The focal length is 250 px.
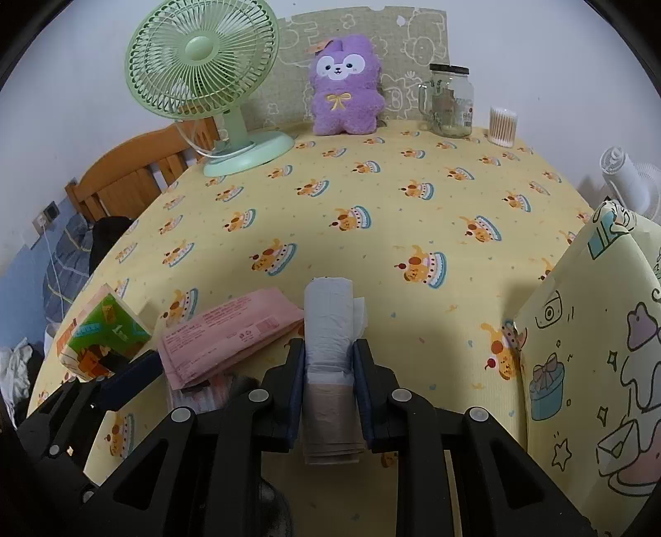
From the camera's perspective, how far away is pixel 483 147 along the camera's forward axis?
32.8 centimetres

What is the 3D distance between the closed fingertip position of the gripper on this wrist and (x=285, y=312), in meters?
0.043

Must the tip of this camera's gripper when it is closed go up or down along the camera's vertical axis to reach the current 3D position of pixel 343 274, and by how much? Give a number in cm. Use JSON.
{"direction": "up", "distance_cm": 4.3}

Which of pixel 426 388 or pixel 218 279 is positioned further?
pixel 218 279

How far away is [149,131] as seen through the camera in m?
0.504

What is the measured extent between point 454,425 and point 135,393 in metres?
0.163

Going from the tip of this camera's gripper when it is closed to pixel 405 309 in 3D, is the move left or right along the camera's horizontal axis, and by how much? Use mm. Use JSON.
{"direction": "right", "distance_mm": 46}

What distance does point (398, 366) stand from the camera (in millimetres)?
129

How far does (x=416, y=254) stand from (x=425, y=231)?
3.1 centimetres

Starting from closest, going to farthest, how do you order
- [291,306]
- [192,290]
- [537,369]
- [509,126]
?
[537,369], [291,306], [192,290], [509,126]

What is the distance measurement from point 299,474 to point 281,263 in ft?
0.484

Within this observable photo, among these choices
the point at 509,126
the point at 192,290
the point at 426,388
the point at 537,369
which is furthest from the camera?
the point at 509,126

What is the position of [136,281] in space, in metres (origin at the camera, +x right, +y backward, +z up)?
(-0.205, -0.215, 0.003)

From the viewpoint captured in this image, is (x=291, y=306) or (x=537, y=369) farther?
(x=291, y=306)

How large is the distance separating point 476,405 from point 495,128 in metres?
0.474

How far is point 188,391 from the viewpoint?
11.7 cm

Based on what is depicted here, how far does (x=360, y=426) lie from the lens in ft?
0.318

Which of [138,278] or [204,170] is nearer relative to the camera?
[138,278]

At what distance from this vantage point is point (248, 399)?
0.248ft

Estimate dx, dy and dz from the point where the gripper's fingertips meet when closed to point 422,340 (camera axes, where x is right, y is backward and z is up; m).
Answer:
(0.053, -0.007, 0.004)

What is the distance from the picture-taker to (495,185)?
0.239 metres

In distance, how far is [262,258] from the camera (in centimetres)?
20.3

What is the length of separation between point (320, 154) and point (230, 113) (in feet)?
0.579

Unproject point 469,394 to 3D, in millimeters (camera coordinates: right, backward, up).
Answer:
(74, -110, -58)

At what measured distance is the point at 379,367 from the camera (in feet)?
0.314

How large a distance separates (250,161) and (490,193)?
0.341 m

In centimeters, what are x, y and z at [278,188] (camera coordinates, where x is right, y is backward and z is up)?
(-6.0, -28.7, 11.4)
